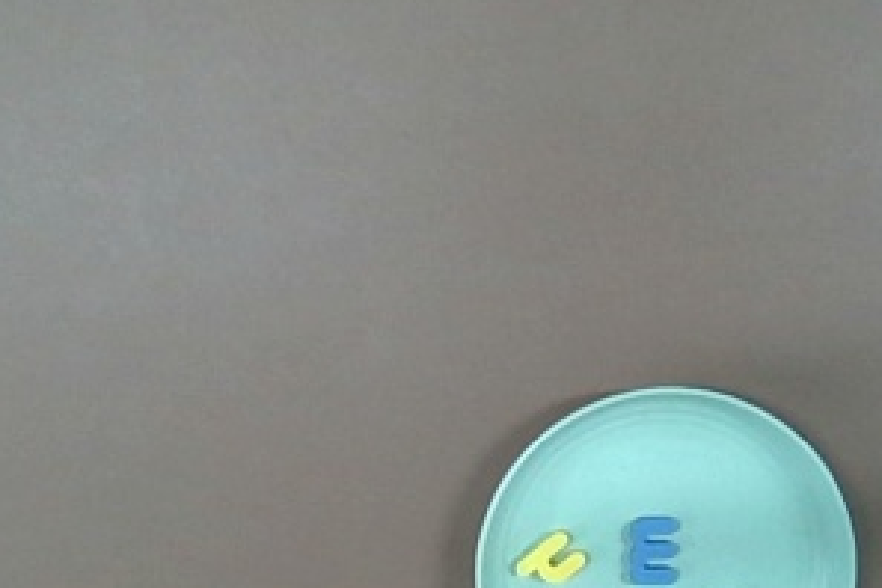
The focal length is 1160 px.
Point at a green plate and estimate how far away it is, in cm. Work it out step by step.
Location: (755, 547)
Endpoints: (476, 570), (856, 570)
Size in pixels = 856 - 476 = 380 px
Physical size: about 19.9 cm
Distance = focal length * physical size / size in pixels = 1160 * 19.9 / 380 = 60.7 cm
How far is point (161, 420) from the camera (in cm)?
61.8
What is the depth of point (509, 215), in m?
0.601
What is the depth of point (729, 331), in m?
0.610
